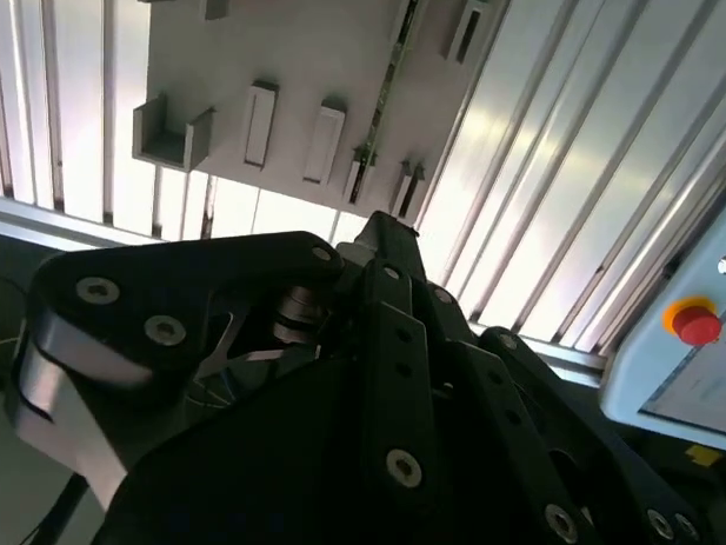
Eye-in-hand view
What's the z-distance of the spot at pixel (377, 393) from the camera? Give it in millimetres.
77mm
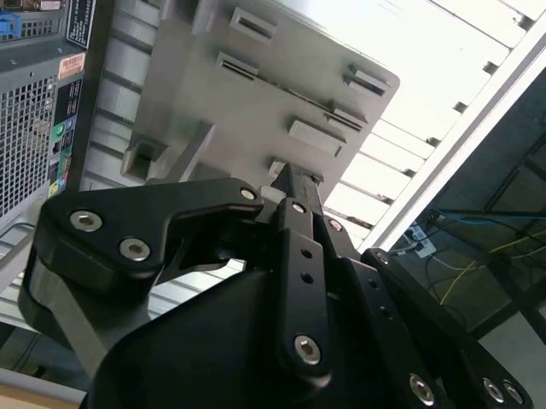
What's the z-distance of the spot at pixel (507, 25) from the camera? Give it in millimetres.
286mm
